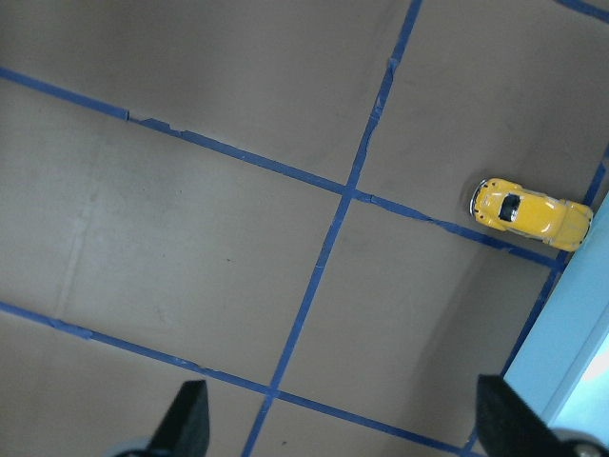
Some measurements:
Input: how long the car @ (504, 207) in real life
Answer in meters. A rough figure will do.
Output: 0.12 meters.
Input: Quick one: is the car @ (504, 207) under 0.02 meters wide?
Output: Nope.
